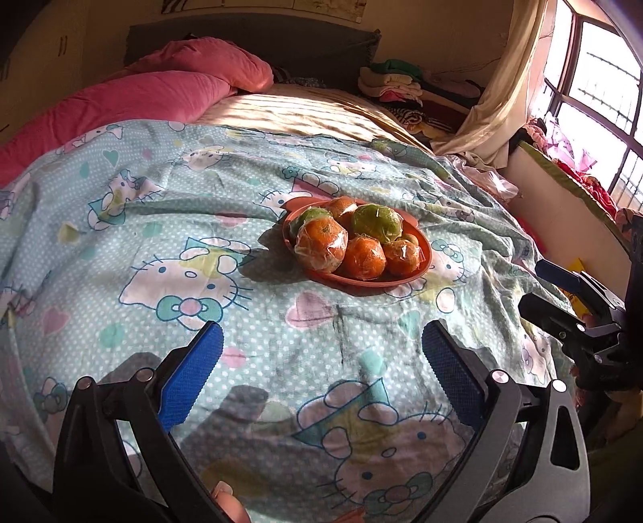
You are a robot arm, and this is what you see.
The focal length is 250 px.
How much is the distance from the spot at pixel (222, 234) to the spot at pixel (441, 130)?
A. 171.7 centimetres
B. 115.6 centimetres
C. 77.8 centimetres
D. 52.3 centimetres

A.

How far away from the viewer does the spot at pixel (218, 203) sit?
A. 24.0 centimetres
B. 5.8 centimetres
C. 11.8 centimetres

A.

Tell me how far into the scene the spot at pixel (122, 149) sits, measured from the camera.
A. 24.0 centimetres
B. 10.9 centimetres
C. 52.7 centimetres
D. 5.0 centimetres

A.

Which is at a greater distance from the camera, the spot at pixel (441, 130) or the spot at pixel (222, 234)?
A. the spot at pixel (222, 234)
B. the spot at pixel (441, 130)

B.

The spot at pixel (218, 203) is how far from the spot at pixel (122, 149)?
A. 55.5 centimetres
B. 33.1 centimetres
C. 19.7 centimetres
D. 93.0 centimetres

C.

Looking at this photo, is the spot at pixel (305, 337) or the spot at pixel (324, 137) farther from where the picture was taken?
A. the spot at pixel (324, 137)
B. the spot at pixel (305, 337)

A.

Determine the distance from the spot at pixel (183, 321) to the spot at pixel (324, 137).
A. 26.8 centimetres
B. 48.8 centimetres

B.

